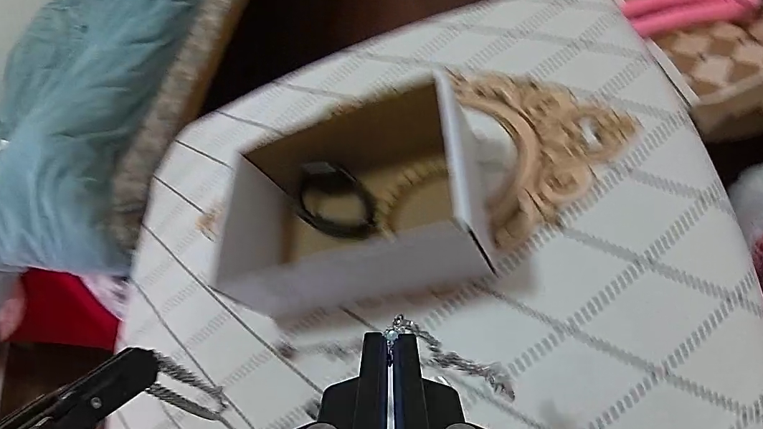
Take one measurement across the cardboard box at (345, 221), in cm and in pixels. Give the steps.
Real span ~ 13.3 cm
Endpoints: (325, 117), (360, 299)
Apparent span = sqrt((360 - 325)**2 + (299 - 117)**2) = 185 px
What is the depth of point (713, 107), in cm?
47.6
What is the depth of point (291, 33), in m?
1.48
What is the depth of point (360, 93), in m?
0.41
